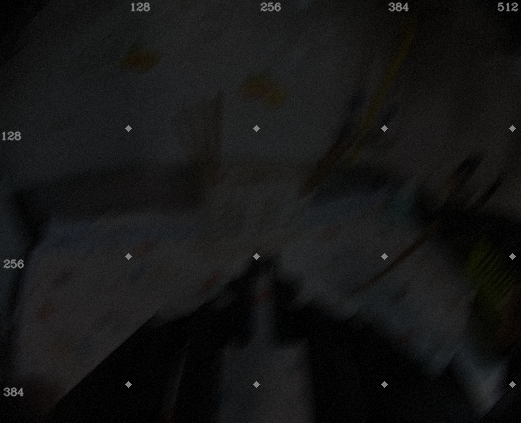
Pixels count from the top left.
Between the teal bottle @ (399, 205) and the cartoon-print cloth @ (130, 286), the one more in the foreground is the cartoon-print cloth.
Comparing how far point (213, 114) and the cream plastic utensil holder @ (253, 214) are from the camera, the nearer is point (213, 114).
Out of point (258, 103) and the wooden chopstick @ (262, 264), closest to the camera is the wooden chopstick @ (262, 264).
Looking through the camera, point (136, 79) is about 9.3 inches away.
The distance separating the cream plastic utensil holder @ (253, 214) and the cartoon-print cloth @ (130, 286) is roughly 8.9 inches.
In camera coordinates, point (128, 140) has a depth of 11.6 inches.
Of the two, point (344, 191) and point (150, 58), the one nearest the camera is point (150, 58).
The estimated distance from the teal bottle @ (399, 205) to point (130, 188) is 26.5 inches.
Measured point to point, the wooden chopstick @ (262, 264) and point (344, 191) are 20.9 inches apart.
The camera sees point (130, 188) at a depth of 12.7 inches.
